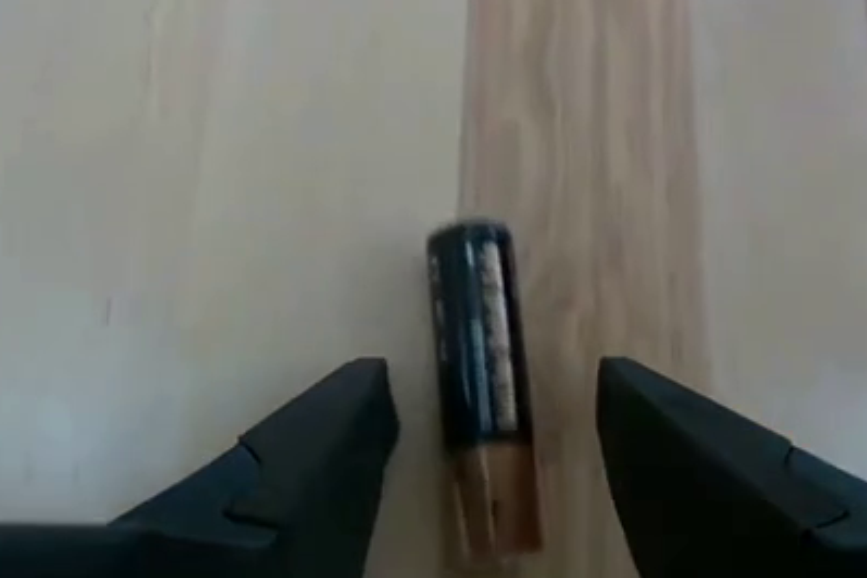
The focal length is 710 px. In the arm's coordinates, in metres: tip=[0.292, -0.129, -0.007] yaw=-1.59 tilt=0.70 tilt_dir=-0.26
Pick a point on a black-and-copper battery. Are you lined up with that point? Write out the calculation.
Black-and-copper battery: at (483, 396)
Where the gripper would land if lowered straight down: (491, 394)
Gap right in the image: about -0.004 m
Gap up in the image: about -0.002 m
Image right, in the arm's axes = (cos(yaw), sin(yaw)) = (cos(-1.59), sin(-1.59)) = (-0.019, -1.000)
Image up, in the arm's axes = (-sin(yaw), cos(yaw)) = (1.000, -0.019)
Move = gap right * image right + gap up * image up = -0.004 * (-0.019, -1.000) + (-0.002) * (1.000, -0.019) = (-0.002, 0.004) m
Target = tip + move = (0.292, -0.129) + (-0.002, 0.004) = (0.290, -0.125) m
Length of the move = sqrt((-0.002)^2 + 0.004^2) = 0.004 m
Lined up (within 0.02 m)? 0.004 < 0.02, so yes
